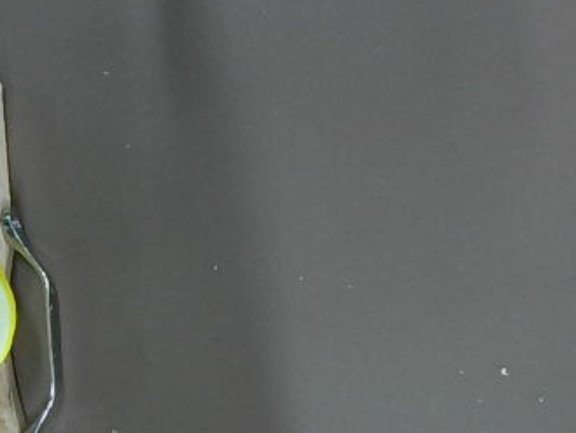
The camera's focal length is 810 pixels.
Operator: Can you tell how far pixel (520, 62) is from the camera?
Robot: Approximately 355 millimetres.
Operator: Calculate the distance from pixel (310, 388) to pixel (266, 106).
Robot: roughly 128 millimetres
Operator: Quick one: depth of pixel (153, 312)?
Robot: The camera is 368 millimetres from pixel (153, 312).
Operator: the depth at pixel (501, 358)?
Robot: Around 354 millimetres.
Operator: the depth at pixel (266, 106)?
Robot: Roughly 364 millimetres.
